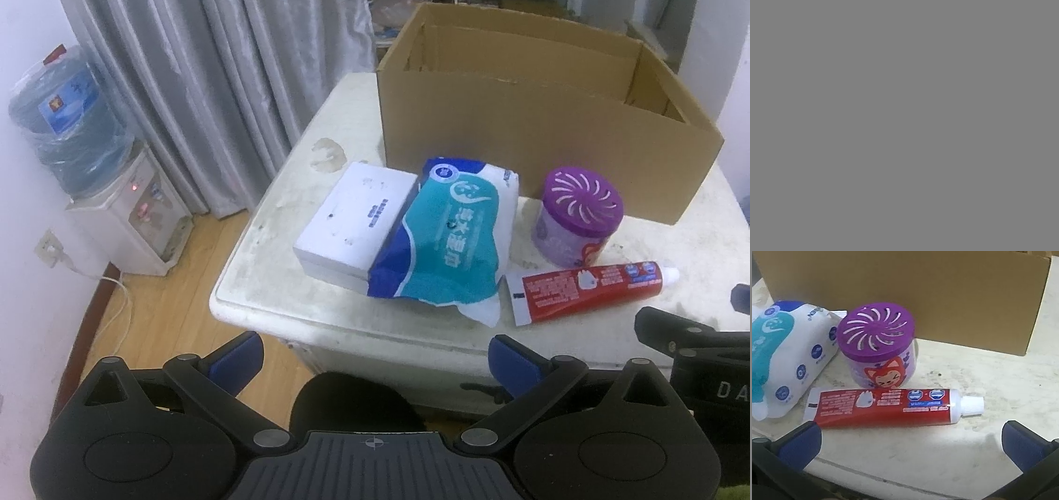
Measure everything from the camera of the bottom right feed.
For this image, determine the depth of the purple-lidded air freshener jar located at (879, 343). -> Approximately 21.1 cm
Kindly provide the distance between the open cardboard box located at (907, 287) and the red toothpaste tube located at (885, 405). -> Approximately 10.7 cm
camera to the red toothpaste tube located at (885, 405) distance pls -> Approximately 22.0 cm
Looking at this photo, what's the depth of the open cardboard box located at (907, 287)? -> Approximately 24.4 cm
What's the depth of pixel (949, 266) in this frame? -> Approximately 21.4 cm
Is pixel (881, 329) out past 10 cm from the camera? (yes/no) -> Yes
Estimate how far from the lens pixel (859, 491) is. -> Approximately 20.7 cm
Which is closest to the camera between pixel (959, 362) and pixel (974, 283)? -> Pixel (974, 283)
